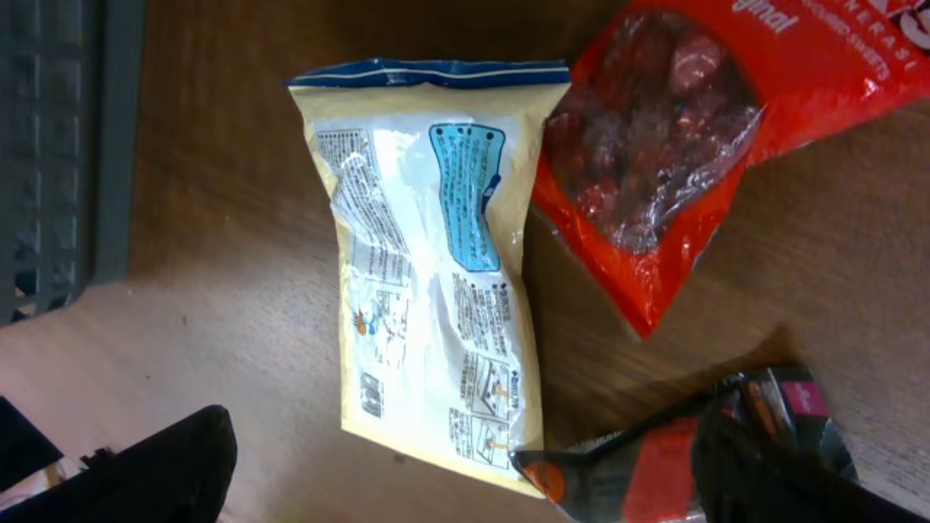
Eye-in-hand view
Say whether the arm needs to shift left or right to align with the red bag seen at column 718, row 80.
right

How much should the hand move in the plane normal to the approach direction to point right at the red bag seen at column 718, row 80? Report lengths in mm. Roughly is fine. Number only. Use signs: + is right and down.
[82, -61]

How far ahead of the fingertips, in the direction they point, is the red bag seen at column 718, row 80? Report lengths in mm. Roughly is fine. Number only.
90

